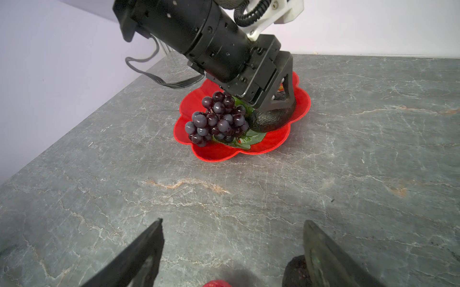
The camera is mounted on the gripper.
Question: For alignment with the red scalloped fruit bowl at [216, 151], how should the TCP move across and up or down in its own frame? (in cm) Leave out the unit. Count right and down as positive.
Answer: [-2.4, 5.7]

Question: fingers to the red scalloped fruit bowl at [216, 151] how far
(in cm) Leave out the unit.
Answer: 18.7

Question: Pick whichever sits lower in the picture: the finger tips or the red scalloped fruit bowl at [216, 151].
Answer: the finger tips

